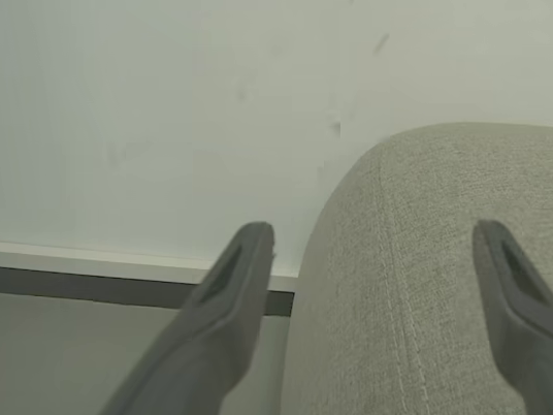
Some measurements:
(1) Measure how far pixel x=164, y=383 and pixel x=336, y=278 are from each other. Give it in metres. Answer in JSON.
Solution: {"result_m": 0.178}
(2) How far away does pixel x=533, y=188 sit from the point where this was shot, in metres? Answer in JSON.
Solution: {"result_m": 0.223}
(3) For pixel x=180, y=118 and pixel x=336, y=278, how much farther from the camera is the first, in metres? Answer in JSON.
Solution: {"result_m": 0.234}
